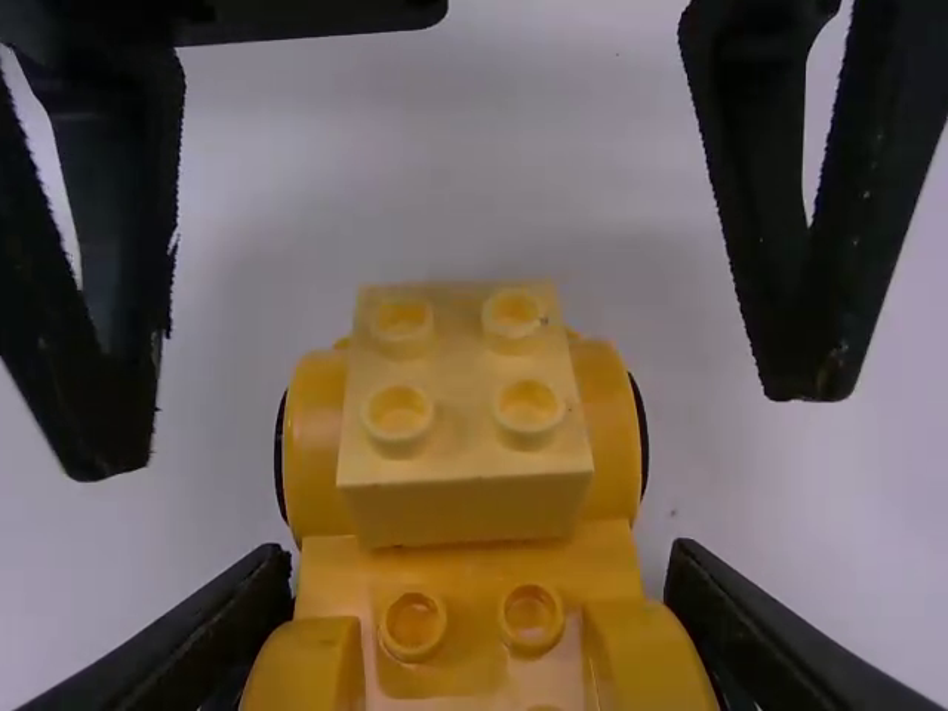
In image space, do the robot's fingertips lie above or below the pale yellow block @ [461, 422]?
below

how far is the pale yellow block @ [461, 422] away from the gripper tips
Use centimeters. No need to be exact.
3 centimeters

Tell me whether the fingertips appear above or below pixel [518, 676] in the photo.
above

